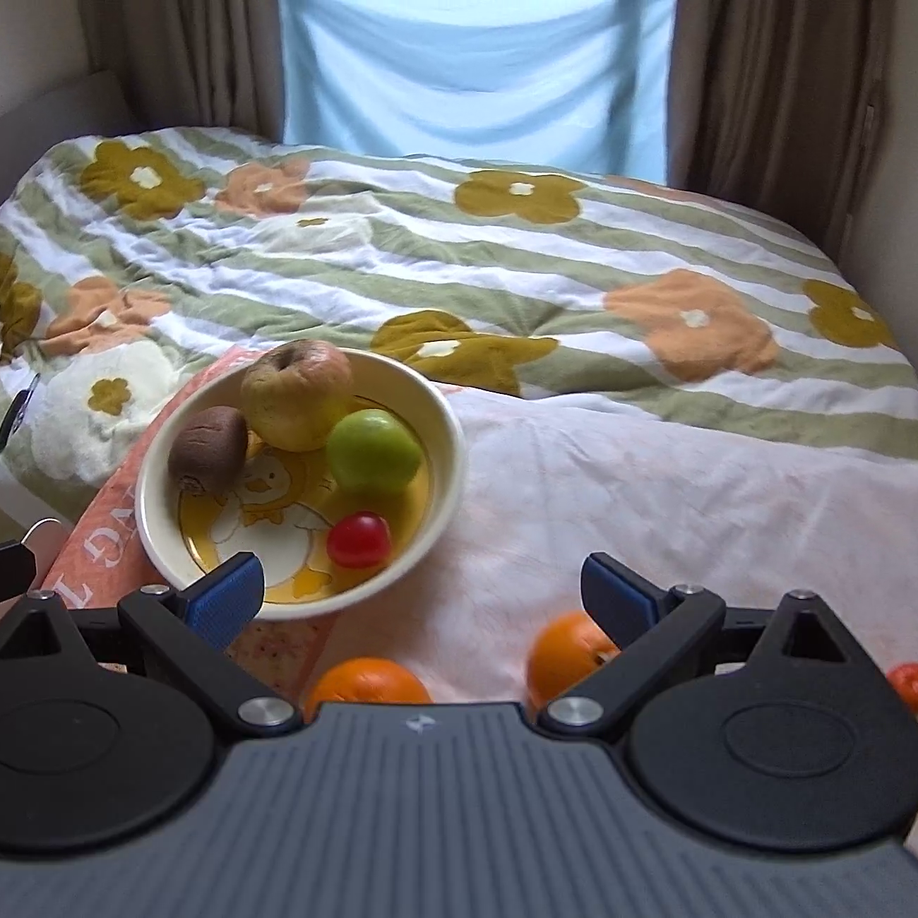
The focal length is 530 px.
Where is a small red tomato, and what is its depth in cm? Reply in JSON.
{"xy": [359, 540], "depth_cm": 26.8}
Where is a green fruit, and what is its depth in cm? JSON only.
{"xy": [374, 454], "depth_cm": 28.2}
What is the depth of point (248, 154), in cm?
122.3
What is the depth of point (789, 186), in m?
1.017
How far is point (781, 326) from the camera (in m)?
0.712
